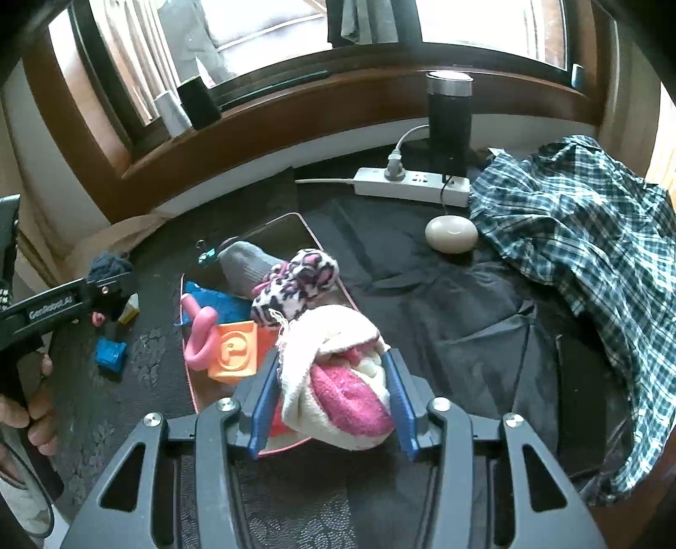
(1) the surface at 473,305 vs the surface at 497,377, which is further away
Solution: The surface at 473,305
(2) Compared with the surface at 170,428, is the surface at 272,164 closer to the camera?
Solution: No
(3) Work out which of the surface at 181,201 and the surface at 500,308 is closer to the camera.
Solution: The surface at 500,308
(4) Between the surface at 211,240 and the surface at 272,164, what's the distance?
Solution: Approx. 8.2 inches
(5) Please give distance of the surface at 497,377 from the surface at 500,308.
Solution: Approx. 3.2 inches
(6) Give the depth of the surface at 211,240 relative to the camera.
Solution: Approx. 16.5 inches
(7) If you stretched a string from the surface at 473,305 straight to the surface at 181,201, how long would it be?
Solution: Approx. 23.3 inches
